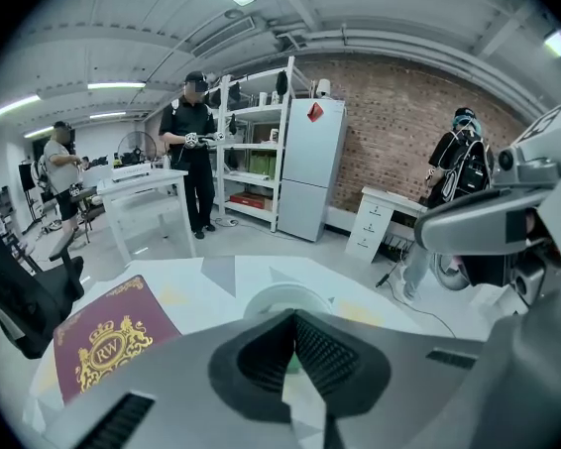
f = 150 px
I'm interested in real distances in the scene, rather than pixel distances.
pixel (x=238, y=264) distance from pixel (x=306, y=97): 7.6 ft
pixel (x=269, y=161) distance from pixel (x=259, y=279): 6.1 ft
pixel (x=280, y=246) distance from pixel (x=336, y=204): 3.4 ft
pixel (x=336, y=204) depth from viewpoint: 6.6 ft
